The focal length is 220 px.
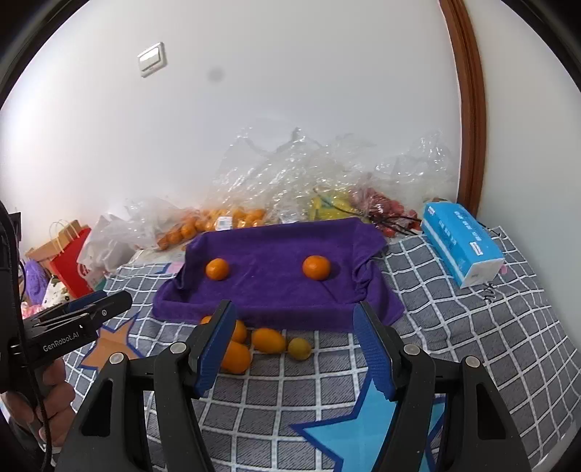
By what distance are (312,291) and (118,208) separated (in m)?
0.747

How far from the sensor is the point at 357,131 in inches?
18.24

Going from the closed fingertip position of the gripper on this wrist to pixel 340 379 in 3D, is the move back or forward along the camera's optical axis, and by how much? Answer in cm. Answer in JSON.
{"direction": "forward", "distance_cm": 8.5}

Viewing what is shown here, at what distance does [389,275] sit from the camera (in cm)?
32.5

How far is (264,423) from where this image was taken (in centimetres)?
18.1

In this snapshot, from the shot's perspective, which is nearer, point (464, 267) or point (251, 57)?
point (464, 267)

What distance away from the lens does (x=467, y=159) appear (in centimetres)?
43.2

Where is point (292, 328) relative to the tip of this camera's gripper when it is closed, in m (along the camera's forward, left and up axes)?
(0.151, 0.004, -0.069)

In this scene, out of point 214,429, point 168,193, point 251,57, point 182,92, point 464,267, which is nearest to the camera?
point 214,429

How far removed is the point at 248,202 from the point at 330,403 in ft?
1.431

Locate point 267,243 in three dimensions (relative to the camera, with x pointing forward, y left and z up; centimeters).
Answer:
(44.5, 5.5, 0.8)

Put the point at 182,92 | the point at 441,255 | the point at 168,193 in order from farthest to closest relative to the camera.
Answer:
1. the point at 168,193
2. the point at 182,92
3. the point at 441,255

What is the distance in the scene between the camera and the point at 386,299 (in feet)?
0.908

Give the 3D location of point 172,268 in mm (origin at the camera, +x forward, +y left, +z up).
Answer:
(443, 270, -46)

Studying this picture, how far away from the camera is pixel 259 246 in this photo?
1.461ft

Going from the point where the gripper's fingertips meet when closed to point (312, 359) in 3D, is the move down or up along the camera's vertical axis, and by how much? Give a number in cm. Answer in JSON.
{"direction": "down", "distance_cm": 9.6}

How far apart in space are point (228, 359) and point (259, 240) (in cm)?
26.6

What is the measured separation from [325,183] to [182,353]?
416 mm

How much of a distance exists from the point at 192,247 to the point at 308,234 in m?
0.235

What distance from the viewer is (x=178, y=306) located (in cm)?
30.1

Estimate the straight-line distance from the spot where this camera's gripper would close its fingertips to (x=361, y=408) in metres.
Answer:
0.154

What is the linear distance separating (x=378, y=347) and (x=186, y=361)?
7.4cm

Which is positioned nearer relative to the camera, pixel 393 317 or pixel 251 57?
pixel 393 317

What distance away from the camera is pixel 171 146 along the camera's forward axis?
49.8 cm

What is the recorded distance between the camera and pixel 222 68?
15.07 inches

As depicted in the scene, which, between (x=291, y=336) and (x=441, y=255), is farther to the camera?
(x=441, y=255)

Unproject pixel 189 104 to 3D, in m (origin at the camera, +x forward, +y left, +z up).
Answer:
(0.434, 0.264, 0.361)
